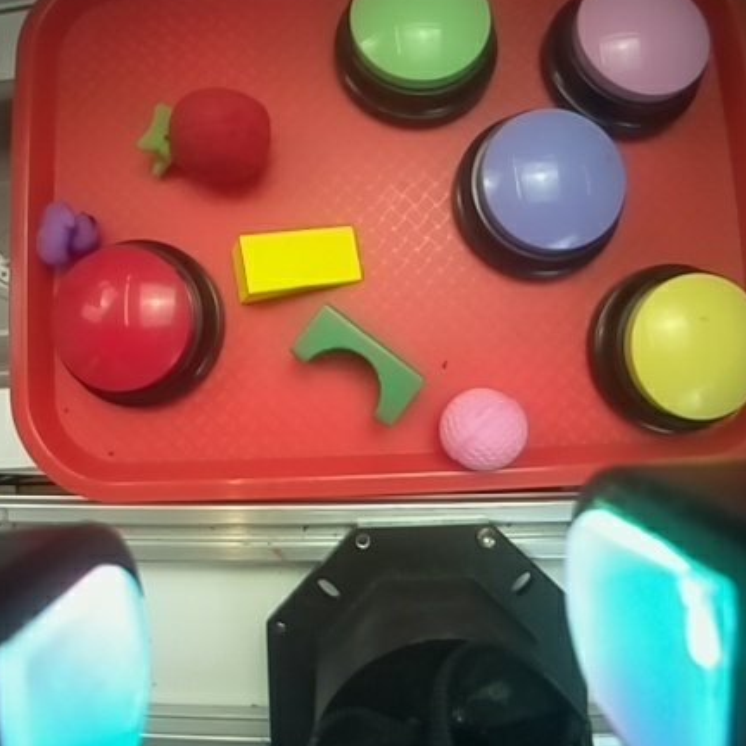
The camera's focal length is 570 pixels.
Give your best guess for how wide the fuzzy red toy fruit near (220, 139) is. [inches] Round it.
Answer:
2in
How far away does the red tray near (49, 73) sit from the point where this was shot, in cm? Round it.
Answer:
31cm
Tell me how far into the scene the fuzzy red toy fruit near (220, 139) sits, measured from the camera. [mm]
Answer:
281mm
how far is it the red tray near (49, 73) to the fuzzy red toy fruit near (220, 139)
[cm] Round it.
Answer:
12cm
